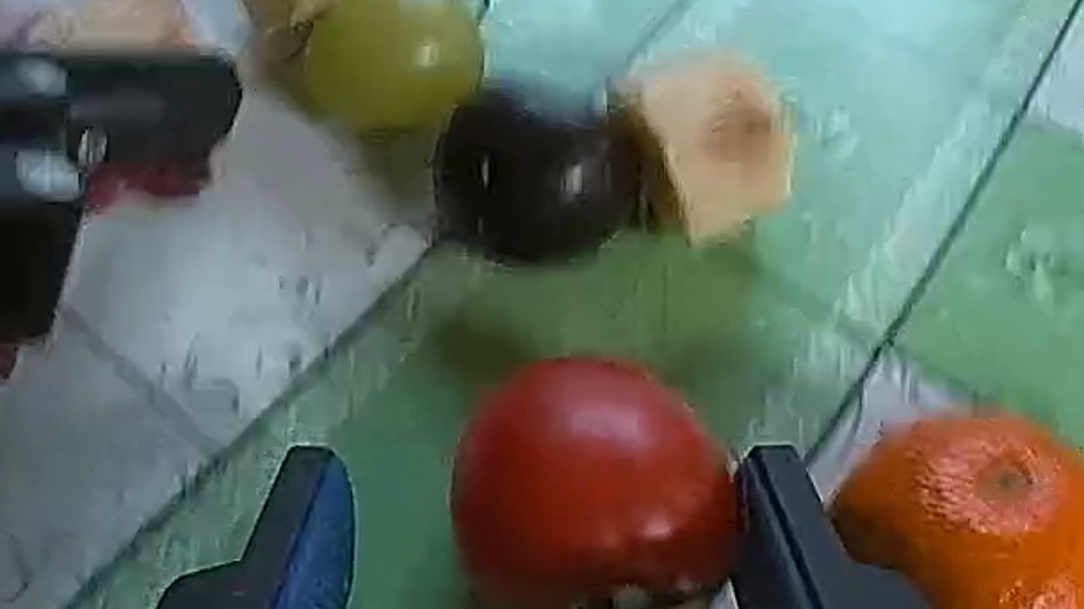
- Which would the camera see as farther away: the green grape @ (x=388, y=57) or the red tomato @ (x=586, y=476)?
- The green grape
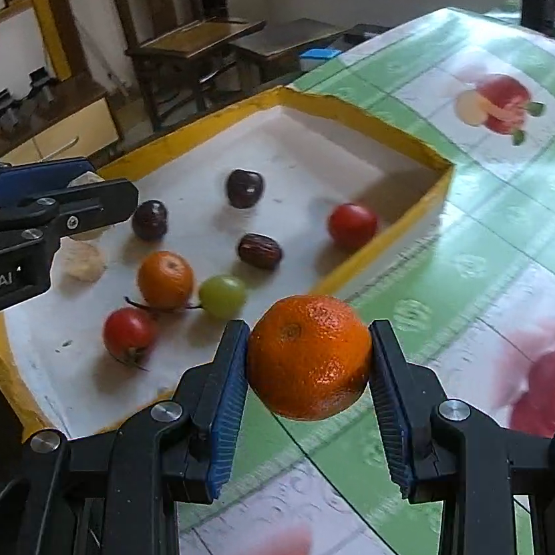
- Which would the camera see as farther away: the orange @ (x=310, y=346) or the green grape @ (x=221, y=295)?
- The green grape
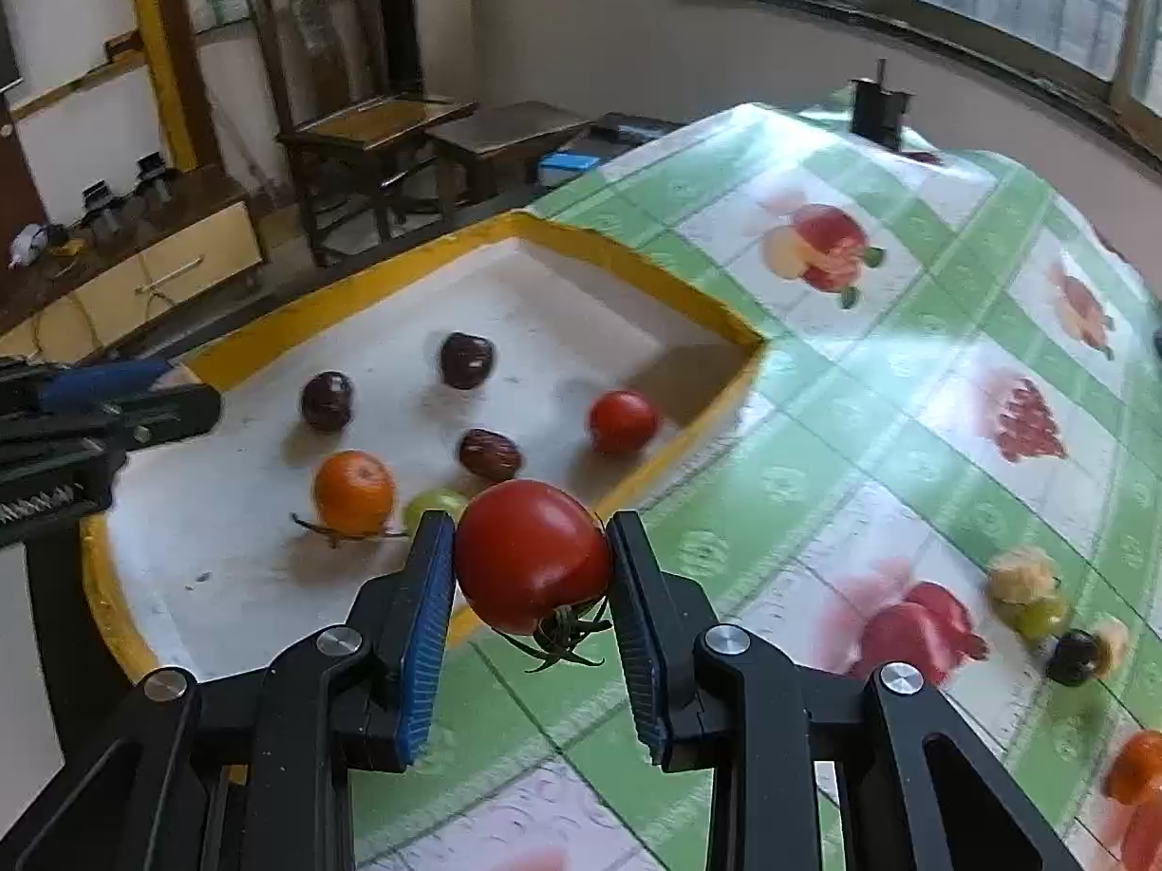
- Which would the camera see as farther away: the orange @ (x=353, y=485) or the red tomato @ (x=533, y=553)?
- The orange
